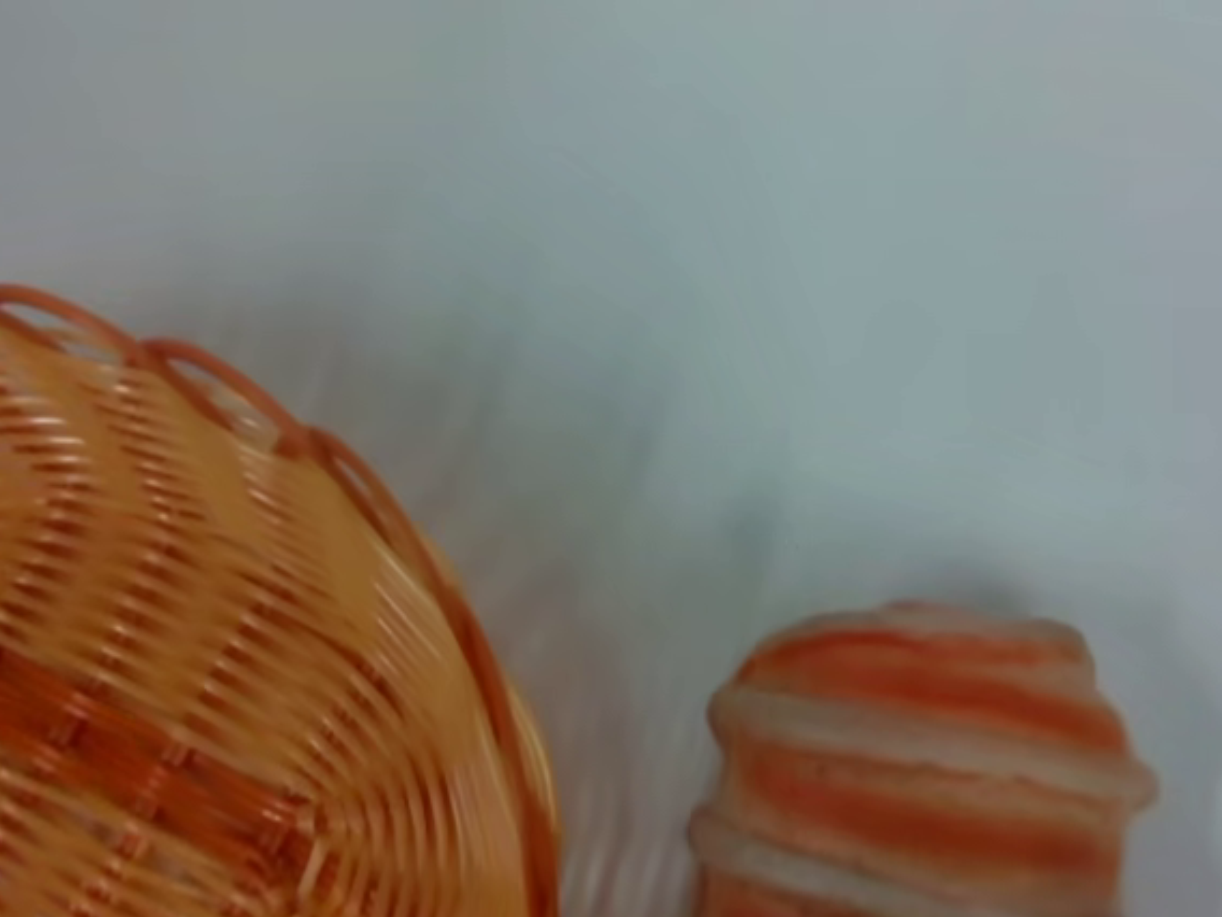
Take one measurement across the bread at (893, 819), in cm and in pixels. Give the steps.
True size ≈ 6.0 cm
Opposite edges: (693, 819), (1130, 819)
Size in pixels = 1130 - 693 = 437 px
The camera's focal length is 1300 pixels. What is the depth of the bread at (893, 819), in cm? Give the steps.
Distance = focal length * true size / size in pixels = 1300 * 6.0 / 437 = 17.8 cm
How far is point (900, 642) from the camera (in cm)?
18.3
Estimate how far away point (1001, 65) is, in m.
0.224
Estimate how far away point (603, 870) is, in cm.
21.7
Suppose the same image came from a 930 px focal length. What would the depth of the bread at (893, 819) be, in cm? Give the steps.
Distance = focal length * true size / size in pixels = 930 * 6.0 / 437 = 12.8 cm
